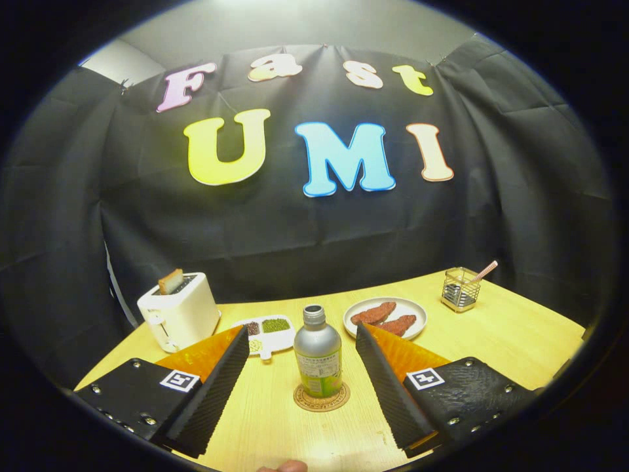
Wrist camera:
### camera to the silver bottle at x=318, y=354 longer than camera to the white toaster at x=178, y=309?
no

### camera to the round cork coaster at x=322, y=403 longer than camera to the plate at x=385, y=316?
no

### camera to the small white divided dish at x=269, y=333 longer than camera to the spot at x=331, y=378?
yes

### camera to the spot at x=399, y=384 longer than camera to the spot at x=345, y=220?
no

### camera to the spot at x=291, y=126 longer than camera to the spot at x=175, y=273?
yes

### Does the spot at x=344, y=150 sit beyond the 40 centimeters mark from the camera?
yes

